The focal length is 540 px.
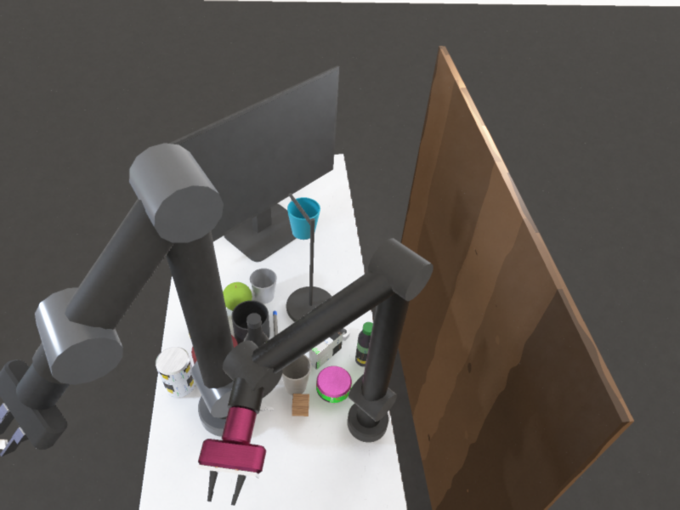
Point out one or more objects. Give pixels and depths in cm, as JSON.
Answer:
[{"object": "box", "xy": [325, 350], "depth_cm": 131.8}, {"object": "can", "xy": [175, 371], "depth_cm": 119.6}, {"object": "cup", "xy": [263, 281], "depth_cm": 148.8}]

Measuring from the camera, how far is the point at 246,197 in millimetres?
1496

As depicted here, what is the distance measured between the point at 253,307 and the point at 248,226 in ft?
1.174

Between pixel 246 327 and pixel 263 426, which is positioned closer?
pixel 263 426

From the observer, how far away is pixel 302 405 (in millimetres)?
1234

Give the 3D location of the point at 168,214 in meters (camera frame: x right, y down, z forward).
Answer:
(-0.227, -0.054, 0.717)

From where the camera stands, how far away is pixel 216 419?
3.950 feet

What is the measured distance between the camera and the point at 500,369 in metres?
1.323

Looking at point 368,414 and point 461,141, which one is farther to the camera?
point 461,141

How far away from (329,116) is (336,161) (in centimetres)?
35.7

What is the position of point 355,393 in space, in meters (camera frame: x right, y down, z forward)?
(0.033, 0.292, 1.141)

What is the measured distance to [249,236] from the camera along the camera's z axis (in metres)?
1.634

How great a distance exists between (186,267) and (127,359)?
1.746 metres

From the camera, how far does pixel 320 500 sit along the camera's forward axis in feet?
3.712

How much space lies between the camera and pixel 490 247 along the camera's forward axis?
135.1 cm

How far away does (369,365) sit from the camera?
3.437 ft

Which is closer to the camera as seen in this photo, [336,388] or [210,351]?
[210,351]

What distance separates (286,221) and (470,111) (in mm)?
633
